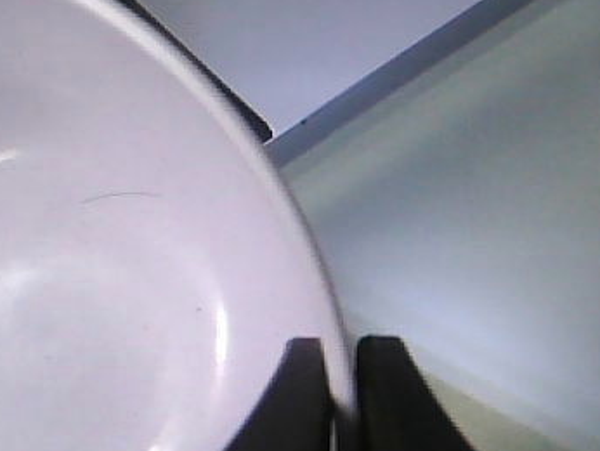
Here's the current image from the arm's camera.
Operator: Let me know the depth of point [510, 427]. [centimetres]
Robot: 105.5 cm.
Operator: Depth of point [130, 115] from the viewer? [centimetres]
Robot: 13.7 cm.
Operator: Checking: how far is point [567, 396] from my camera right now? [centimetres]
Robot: 104.3 cm.
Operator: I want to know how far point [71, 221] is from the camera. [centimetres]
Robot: 15.7 cm.
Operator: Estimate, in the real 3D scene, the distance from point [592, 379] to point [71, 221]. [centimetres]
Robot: 98.5 cm.
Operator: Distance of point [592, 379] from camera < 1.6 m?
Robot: Yes.
